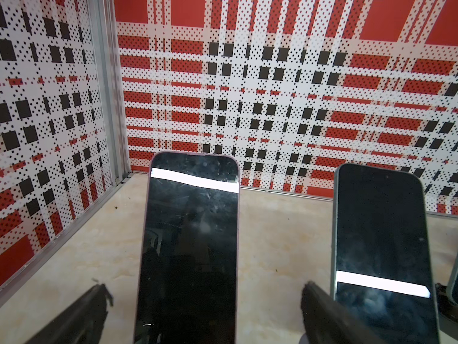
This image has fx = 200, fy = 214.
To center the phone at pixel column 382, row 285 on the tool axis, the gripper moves 14 centimeters right and 6 centimeters down.
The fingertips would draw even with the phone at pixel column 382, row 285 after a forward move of 5 centimeters.
